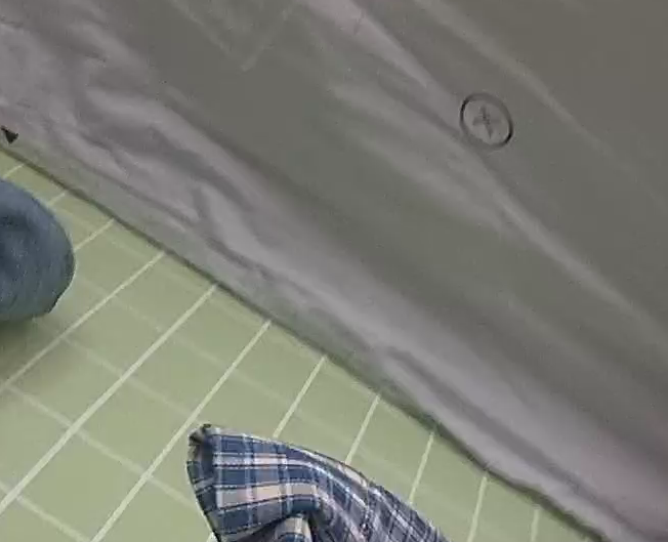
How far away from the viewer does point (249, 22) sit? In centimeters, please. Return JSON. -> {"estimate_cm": 40.4}
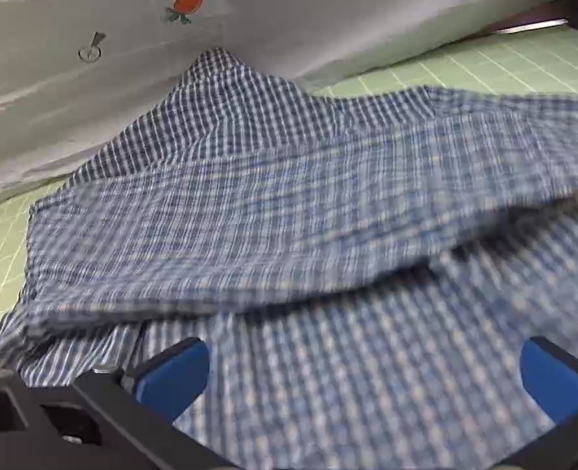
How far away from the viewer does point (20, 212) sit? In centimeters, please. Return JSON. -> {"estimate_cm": 54.9}
